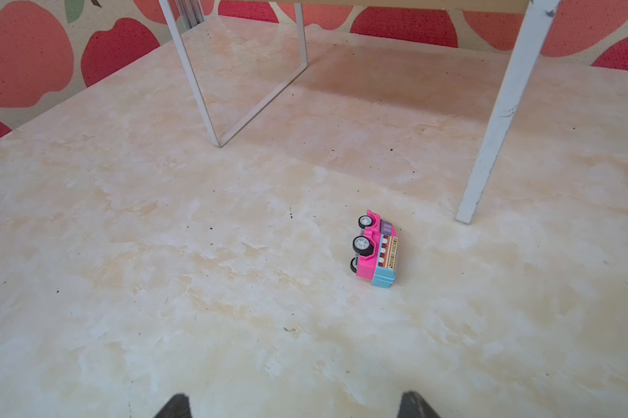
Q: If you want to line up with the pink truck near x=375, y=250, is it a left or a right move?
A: Right.
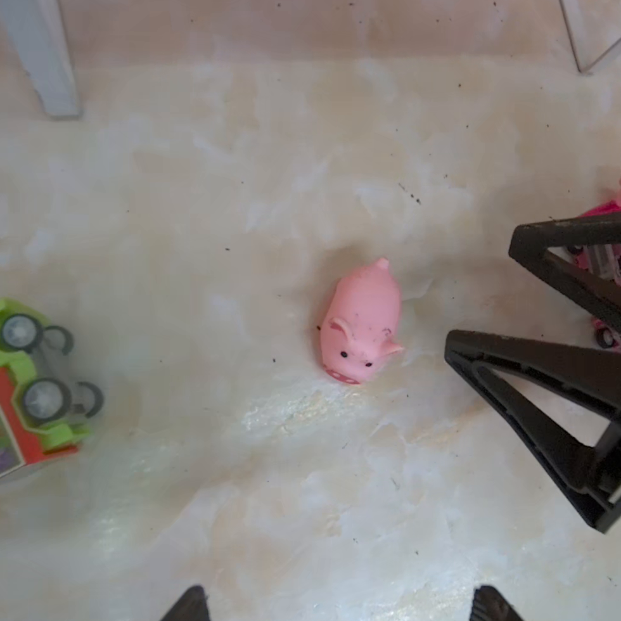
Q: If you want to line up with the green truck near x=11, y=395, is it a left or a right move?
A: Left.
